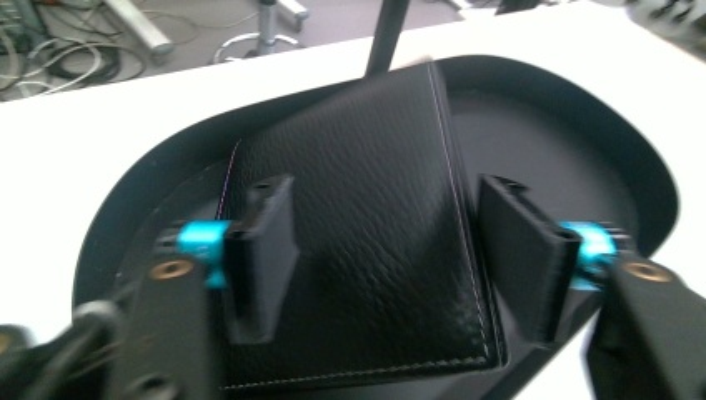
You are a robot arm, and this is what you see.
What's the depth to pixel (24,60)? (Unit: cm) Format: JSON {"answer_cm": 107.8}
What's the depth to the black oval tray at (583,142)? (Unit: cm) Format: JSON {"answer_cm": 24.0}
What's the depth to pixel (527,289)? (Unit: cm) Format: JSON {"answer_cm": 8.2}
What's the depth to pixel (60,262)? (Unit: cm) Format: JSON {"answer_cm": 14.0}
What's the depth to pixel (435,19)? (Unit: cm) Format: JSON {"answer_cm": 176.1}
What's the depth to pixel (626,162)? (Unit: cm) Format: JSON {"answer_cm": 22.2}
